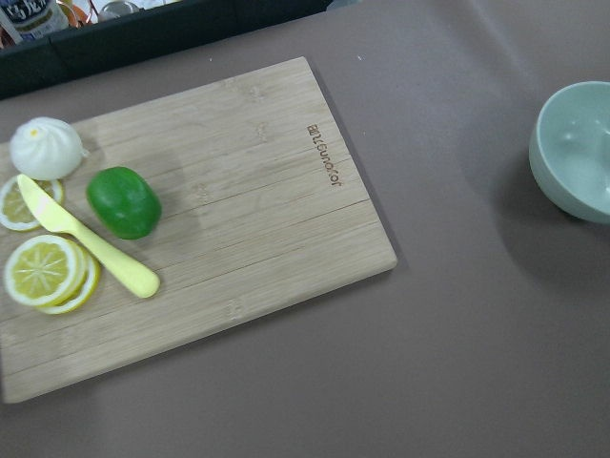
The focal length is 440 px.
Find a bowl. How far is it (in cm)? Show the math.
Location: (570, 135)
Opposite edges: (569, 86), (569, 213)
Size in the image = 213 - 86 = 127 px
Actual size ~ 11.9 cm
Distance = focal length * actual size / size in the image = 440 * 11.9 / 127 = 41.2 cm
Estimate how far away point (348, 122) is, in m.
0.45
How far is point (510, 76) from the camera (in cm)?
47.3
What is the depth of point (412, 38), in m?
0.49
